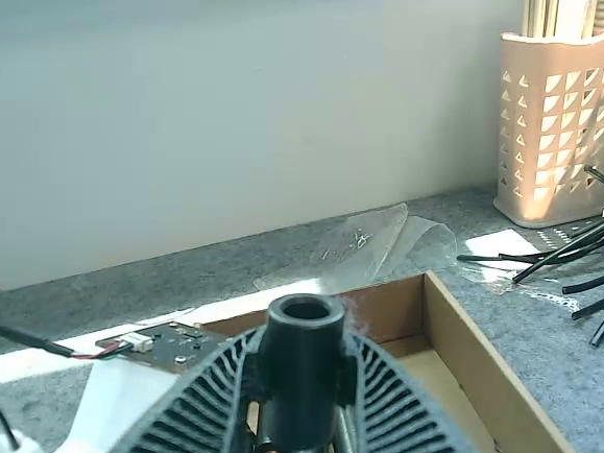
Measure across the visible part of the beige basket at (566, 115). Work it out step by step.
Actual size ≈ 15.7 cm
Edges: (568, 221), (575, 40)
Apparent size = √((575 - 568)² + (221 - 40)²) = 181 px
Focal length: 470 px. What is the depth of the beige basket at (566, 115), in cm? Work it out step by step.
Depth = focal length · actual size / apparent size = 470 · 15.7 / 181 = 40.8 cm
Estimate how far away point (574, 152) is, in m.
0.400
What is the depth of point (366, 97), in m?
0.456
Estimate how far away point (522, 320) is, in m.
0.326
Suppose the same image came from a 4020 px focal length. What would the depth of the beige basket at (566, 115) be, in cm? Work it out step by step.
Depth = focal length · actual size / apparent size = 4020 · 15.7 / 181 = 348.7 cm
